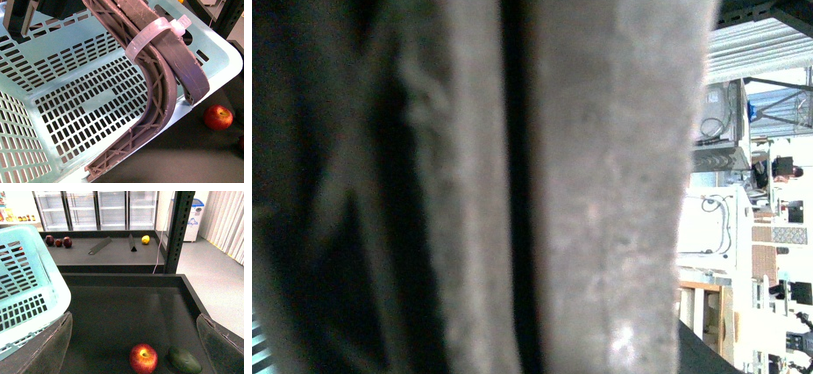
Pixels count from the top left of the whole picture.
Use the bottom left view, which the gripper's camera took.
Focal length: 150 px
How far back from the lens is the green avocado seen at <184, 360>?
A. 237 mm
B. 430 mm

B. 430 mm

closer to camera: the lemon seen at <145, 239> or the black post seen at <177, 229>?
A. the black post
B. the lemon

A. the black post

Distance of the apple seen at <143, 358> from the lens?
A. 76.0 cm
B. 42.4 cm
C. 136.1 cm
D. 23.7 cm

B. 42.4 cm

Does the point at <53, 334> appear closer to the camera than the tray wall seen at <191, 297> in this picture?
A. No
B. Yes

B. Yes

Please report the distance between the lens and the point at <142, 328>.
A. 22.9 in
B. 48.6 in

A. 22.9 in

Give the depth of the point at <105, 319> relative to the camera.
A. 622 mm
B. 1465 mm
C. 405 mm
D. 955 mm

A. 622 mm

